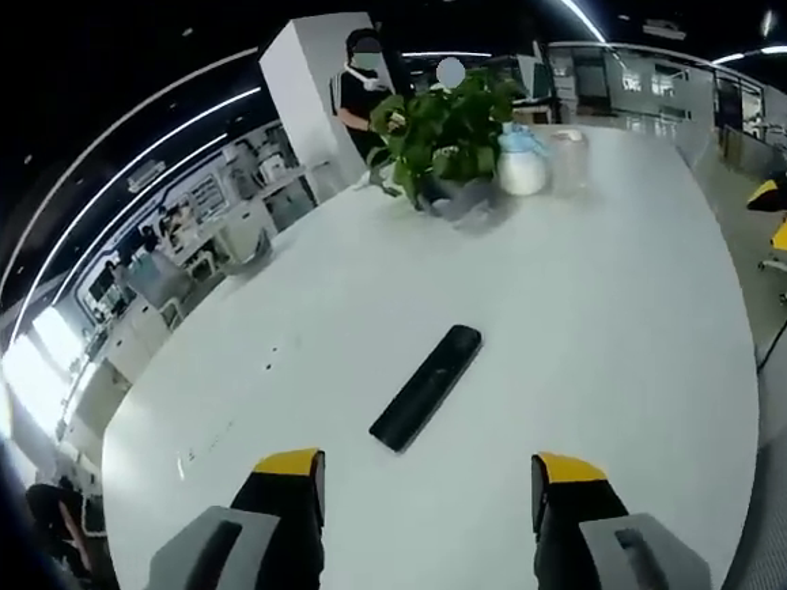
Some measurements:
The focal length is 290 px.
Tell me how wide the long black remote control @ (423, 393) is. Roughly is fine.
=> ~4 cm.
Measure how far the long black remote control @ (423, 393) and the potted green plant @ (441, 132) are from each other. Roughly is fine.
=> ~45 cm.
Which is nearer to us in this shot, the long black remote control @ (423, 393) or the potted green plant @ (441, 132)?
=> The long black remote control.
